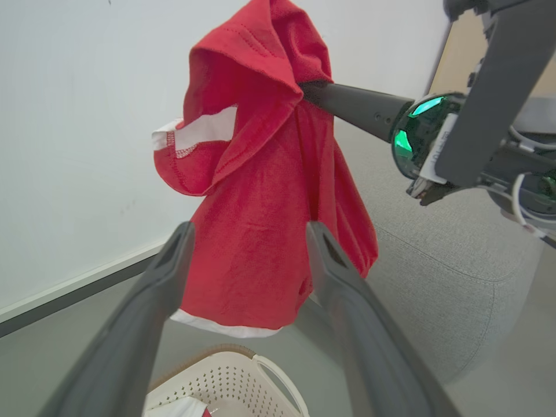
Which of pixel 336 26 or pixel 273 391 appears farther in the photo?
pixel 336 26

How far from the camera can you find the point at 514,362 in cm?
61.2

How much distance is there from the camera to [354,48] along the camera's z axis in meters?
0.870

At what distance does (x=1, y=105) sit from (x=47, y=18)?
0.481 feet

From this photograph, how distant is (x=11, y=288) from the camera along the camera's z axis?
48.1 cm

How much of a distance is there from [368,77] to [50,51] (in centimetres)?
88.9

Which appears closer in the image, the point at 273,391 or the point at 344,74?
the point at 273,391

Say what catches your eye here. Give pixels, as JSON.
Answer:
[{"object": "hanging garment", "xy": [254, 202]}]

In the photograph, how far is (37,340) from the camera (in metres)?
0.503

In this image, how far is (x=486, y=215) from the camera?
18.41 inches

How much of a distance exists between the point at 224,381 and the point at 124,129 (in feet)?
1.636

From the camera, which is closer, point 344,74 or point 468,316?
point 468,316

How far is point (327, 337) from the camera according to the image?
61.0 cm

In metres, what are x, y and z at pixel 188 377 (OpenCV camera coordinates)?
(-0.135, 0.260, 0.401)

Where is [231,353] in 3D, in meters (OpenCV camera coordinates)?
(-0.071, 0.230, 0.425)

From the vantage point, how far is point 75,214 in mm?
516

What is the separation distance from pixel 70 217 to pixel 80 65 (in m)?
0.283

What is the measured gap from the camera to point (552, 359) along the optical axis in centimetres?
62.5
